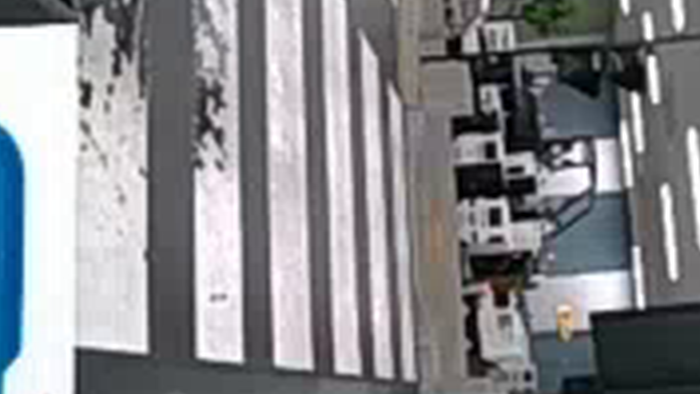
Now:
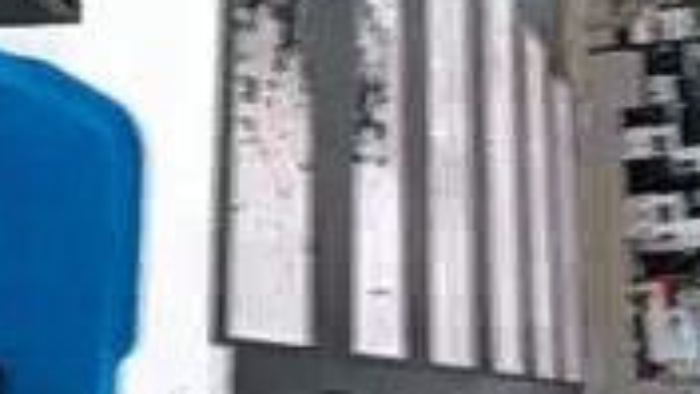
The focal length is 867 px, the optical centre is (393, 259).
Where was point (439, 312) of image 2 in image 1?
[280, 315]
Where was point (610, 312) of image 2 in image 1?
[443, 312]
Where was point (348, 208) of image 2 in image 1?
[189, 214]
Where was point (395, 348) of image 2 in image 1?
[237, 352]
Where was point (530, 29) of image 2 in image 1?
[366, 35]
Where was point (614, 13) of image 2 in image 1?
[445, 24]
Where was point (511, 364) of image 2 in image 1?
[349, 365]
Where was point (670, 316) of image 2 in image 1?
[499, 315]
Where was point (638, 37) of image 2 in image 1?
[467, 48]
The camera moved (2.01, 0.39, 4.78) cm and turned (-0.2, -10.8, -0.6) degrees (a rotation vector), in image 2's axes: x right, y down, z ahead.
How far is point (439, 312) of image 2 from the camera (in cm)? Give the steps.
Match in image 1: (280, 315)
Lens distortion: small
With the camera's turn undone = (280, 315) rotated by (0.2, 10.8, 0.6) degrees = (444, 311)
Disparity in x = 444 - 439 = 5 px, too small to triangulate
Depth by eye ~ 338.4 cm
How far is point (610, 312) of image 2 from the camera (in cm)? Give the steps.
Match in image 1: (443, 312)
Lens distortion: small
With the camera's turn undone = (443, 312) rotated by (0.2, 10.8, 0.6) degrees = (610, 312)
Disparity in x = 610 - 610 = 0 px, too small to triangulate
Depth by eye ~ 698.6 cm
